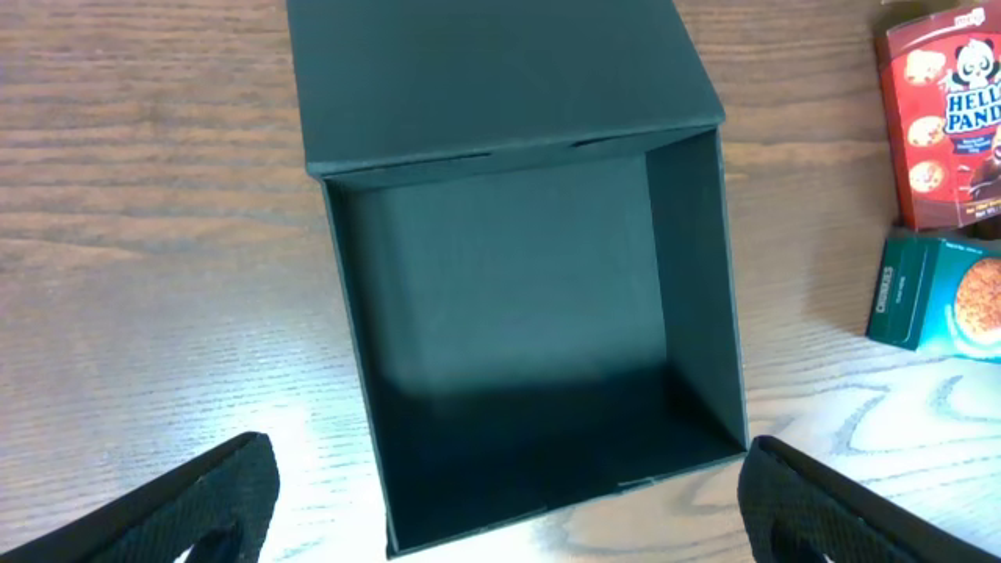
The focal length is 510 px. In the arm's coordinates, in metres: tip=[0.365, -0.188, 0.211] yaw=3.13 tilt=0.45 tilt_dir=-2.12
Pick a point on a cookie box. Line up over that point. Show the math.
Cookie box: at (939, 297)
Going straight down, the gripper lands at: (415, 313)
Gap right in the image ≈ 0.345 m
Gap up in the image ≈ 0.009 m
Image right, in the arm's axes = (cos(yaw), sin(yaw)) = (cos(3.13), sin(3.13)) = (-1.000, 0.012)
Image up, in the arm's axes = (-sin(yaw), cos(yaw)) = (-0.012, -1.000)
Move = gap right * image right + gap up * image up = 0.345 * (-1.000, 0.012) + 0.009 * (-0.012, -1.000) = (-0.345, -0.005) m
New position = tip + move = (0.365, -0.188) + (-0.345, -0.005) = (0.020, -0.193) m
Distance to move = sqrt((-0.345)^2 + (-0.005)^2) = 0.345 m
Lined up already (within 0.02 m)? 0.345 >= 0.02, so no
